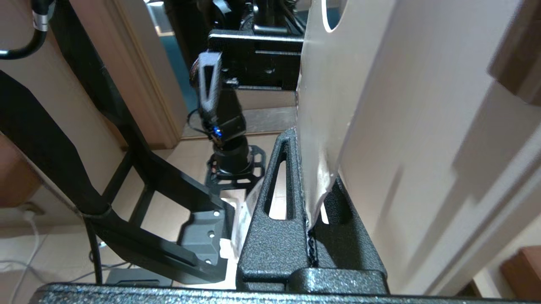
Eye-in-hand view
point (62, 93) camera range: 1122 millimetres
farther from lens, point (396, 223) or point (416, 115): Point (396, 223)
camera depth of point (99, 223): 208 millimetres
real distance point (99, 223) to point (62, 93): 1214 millimetres
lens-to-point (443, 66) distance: 415 millimetres
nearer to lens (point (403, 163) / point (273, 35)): Point (273, 35)
